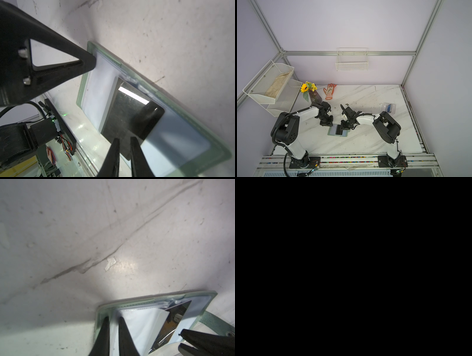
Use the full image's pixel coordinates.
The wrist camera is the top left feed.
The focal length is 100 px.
fingertips to the black card @ x=126, y=116:
Right by 0.1 in / up by 0.3 in / forward by 1.0 in.
